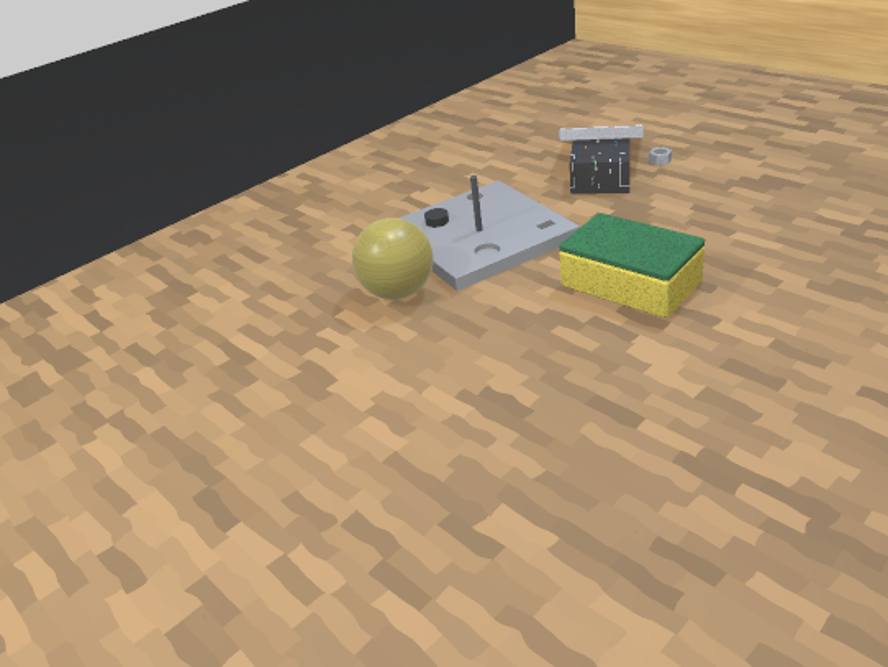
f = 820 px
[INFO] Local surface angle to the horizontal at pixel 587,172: 90 degrees
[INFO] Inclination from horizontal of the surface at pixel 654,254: 0 degrees
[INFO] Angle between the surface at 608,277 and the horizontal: 89 degrees
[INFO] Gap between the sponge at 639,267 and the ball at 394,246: 9.8 cm
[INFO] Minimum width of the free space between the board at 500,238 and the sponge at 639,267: 3.0 cm
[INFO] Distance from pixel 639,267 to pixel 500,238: 14.6 cm
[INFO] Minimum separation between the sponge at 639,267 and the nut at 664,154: 17.2 cm
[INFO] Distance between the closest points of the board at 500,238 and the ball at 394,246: 1.1 cm
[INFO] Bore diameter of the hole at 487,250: 2.2 cm
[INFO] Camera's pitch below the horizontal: 35 degrees
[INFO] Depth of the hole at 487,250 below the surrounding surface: 0.5 cm
